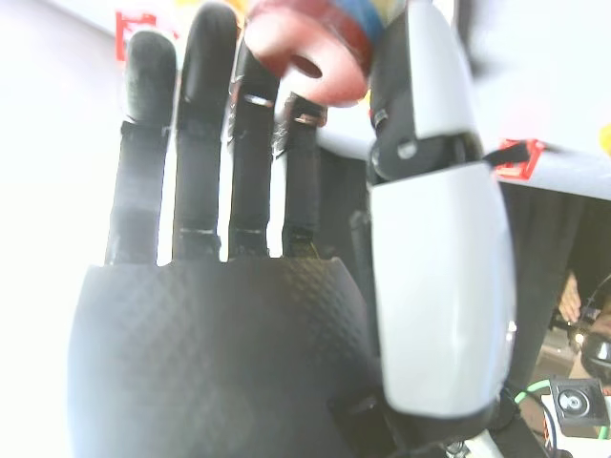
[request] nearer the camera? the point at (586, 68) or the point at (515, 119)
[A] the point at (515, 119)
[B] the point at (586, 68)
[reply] B
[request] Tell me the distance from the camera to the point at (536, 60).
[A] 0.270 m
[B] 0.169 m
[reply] B
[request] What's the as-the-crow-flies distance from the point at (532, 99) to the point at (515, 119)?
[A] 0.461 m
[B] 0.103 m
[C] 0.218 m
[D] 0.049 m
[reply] D
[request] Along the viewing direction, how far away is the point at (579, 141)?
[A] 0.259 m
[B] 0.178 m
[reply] A
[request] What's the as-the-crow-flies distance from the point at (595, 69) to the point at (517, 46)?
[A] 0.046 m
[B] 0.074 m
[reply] A
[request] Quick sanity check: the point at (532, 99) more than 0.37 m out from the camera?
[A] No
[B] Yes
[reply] A
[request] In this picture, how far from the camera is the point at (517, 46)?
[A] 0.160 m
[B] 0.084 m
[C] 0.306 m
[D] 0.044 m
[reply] A
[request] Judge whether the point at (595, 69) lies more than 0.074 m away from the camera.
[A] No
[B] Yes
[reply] B
